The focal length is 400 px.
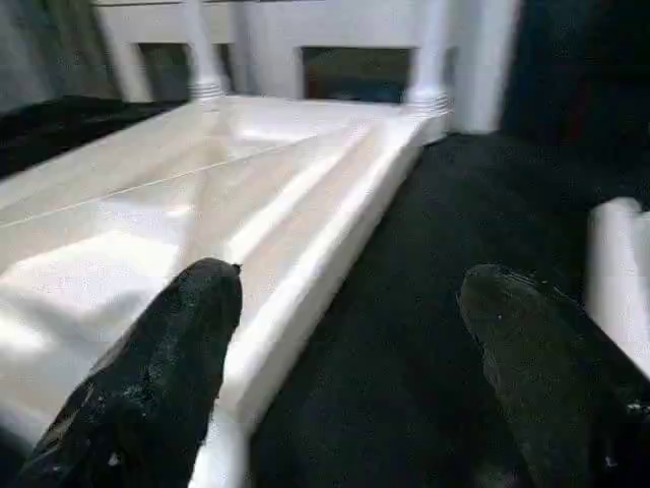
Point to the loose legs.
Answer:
(620, 276)

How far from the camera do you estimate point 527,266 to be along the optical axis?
11.80 inches
